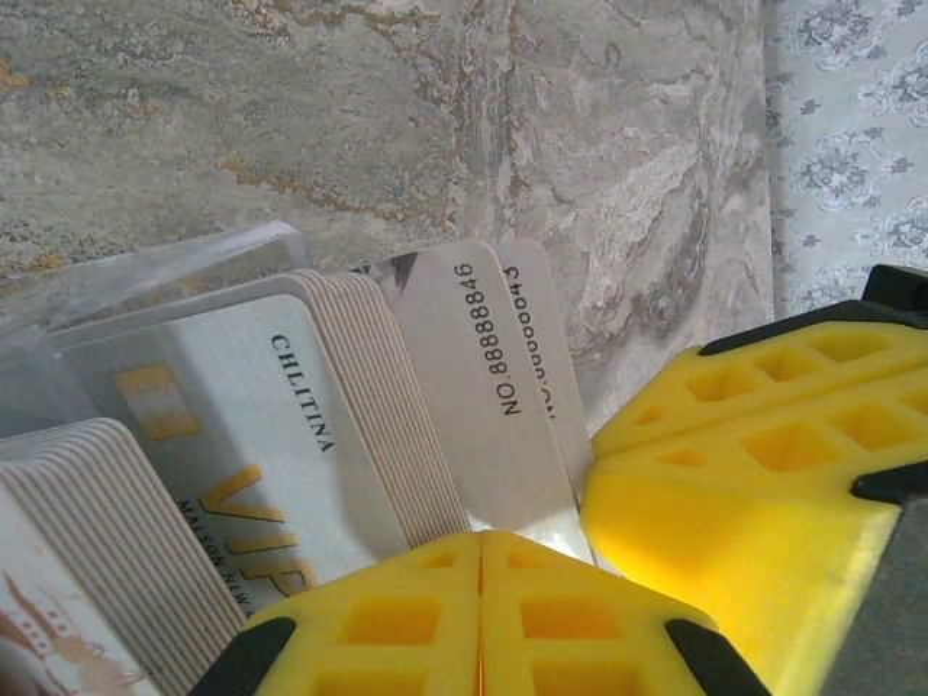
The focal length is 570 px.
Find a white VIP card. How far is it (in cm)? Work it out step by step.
Pixel: (445, 293)
Opposite edges: (436, 430), (538, 387)
Size in pixels = √((538 − 436)² + (430 − 387)²) = 111 px
Actual size ≈ 1.7 cm
Distance from the camera = focal length × actual size / size in pixels = 570 × 1.7 / 111 = 8.7 cm
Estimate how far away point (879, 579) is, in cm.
6.9
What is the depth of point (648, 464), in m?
0.09
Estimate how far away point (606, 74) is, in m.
0.26
